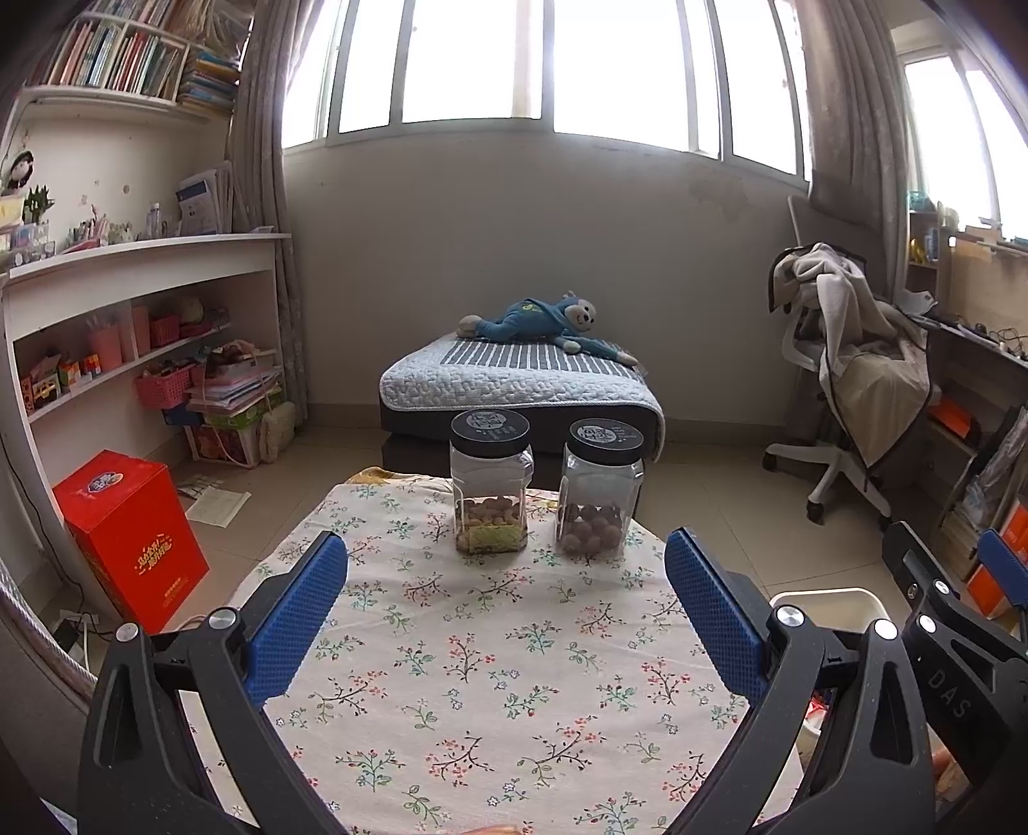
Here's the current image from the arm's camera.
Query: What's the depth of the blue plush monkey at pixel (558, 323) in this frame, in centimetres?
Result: 101.9 centimetres
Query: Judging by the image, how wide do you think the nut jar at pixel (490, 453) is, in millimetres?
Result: 90 millimetres
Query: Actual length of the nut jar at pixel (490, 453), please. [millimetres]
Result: 182 millimetres
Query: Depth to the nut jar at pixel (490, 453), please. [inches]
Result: 16.9 inches
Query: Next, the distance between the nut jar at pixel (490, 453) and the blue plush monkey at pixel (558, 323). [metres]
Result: 0.679 metres
